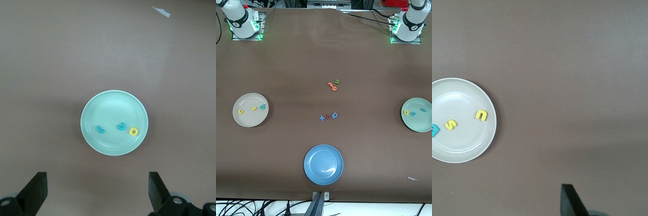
the depth at pixel (510, 9)?

499 mm

the depth at the beige plate seen at (453, 144)?

520 mm

the depth at pixel (475, 180)?

544 mm

the depth at pixel (608, 195)?

586 mm

the depth at pixel (517, 104)?

530 mm

the depth at pixel (568, 98)?

542 mm

How far away from the viewer does pixel (645, 7) sit?

533 mm

what's the real distance the beige plate seen at (453, 144) to pixel (645, 7)

542 mm

